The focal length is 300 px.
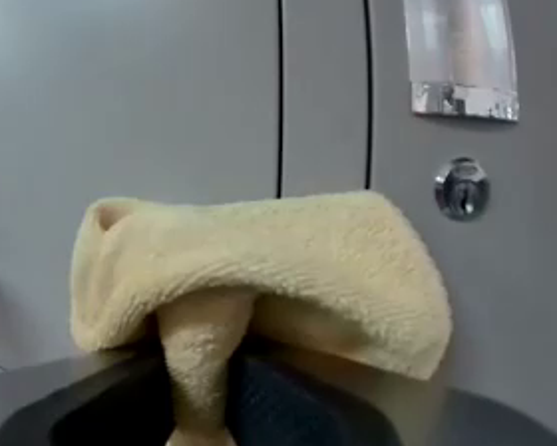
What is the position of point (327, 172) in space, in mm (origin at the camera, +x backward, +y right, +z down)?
(-103, 17, -17)

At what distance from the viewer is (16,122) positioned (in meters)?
0.108

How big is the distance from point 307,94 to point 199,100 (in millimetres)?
39

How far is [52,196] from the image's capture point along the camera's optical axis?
0.378 feet

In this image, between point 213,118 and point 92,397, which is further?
point 213,118

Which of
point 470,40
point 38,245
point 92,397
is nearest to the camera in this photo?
point 92,397

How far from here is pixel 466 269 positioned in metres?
0.107

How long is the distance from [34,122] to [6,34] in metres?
0.059

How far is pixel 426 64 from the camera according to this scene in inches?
3.64

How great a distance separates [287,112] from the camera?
10.0 centimetres

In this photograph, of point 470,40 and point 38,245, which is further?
point 38,245

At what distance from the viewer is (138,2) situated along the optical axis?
0.093 m

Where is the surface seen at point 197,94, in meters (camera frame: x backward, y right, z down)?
(-0.100, -0.028, -0.047)

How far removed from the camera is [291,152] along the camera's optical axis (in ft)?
0.337

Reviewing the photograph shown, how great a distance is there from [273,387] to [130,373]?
0.040 m

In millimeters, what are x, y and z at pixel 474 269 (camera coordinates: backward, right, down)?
(-106, 72, 18)

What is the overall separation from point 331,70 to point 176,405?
12.8 cm

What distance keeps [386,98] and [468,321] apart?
0.288 feet

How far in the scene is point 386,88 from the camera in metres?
0.095

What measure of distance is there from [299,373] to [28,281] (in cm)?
14.7

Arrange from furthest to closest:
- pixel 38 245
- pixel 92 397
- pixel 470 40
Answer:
pixel 38 245 > pixel 470 40 > pixel 92 397

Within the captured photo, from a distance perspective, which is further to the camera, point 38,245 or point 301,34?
point 38,245

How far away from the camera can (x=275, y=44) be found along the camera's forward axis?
0.311ft
